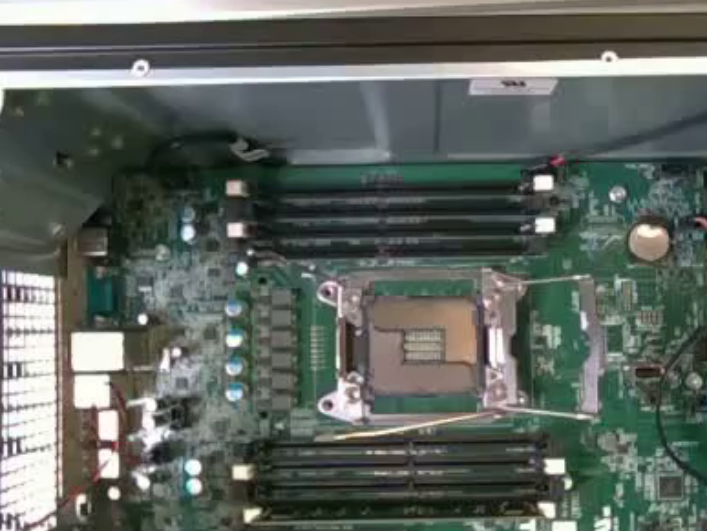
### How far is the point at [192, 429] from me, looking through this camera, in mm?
around 363 millimeters

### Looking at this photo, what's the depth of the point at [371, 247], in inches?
around 14.1 inches

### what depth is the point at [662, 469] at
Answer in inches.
around 13.1 inches

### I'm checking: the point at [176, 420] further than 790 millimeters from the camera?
no

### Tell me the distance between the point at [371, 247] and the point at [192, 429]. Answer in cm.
around 12.7 centimeters

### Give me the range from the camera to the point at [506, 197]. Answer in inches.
around 13.9 inches

